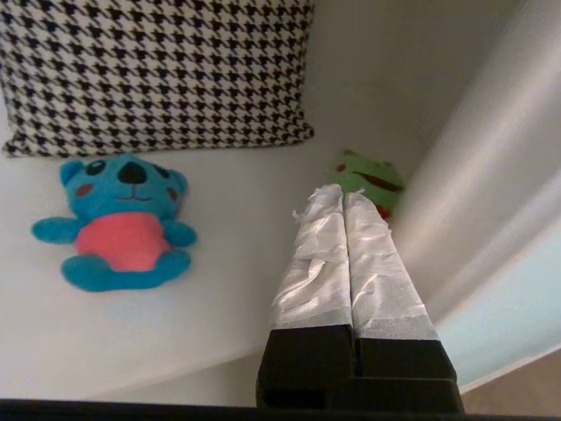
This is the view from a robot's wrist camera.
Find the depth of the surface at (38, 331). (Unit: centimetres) Roughly 39.1 centimetres.
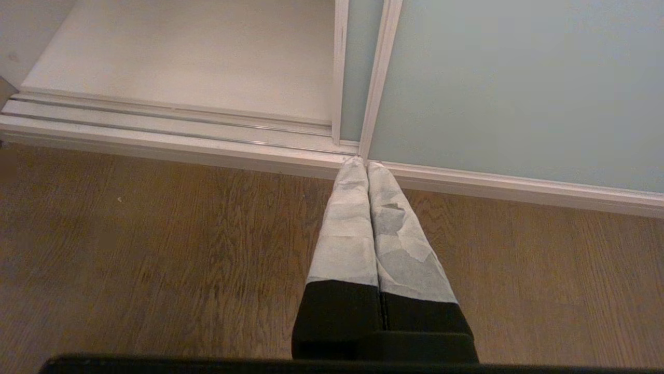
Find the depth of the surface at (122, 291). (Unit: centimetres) Roughly 64.2 centimetres.
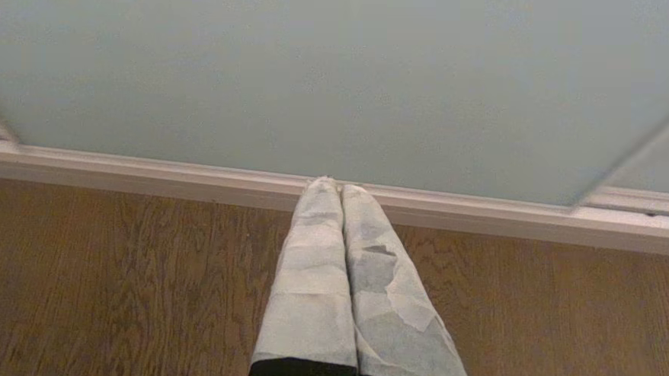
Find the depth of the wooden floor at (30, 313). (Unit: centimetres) Roughly 63.1 centimetres.
